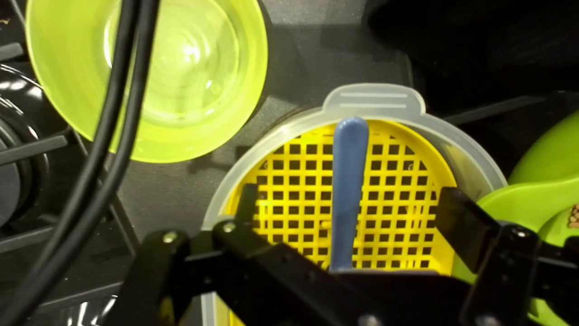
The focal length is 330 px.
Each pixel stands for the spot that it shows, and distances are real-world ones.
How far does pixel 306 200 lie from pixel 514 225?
0.130 m

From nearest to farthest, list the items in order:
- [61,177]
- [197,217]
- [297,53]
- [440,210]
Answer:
[440,210]
[297,53]
[197,217]
[61,177]

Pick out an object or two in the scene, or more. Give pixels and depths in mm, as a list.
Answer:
- yellow basket [429, 155]: 213 mm

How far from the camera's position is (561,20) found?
0.154 m

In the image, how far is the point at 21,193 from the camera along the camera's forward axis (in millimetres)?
267

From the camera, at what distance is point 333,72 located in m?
0.225

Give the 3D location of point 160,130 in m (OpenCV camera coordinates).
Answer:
(-0.085, -0.021, 0.218)

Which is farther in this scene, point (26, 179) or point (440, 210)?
point (26, 179)

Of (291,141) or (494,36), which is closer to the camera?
(494,36)

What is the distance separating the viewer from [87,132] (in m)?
0.185

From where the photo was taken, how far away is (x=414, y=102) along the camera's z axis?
159 mm

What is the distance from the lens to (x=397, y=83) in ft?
0.747

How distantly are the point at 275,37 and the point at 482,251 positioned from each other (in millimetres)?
170

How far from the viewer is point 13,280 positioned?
28.7cm

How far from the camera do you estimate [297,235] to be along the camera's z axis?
24.1 centimetres

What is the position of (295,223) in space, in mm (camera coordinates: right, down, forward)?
(4, 44, 238)

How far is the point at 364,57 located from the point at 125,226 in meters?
0.214

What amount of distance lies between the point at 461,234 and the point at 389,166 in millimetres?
89
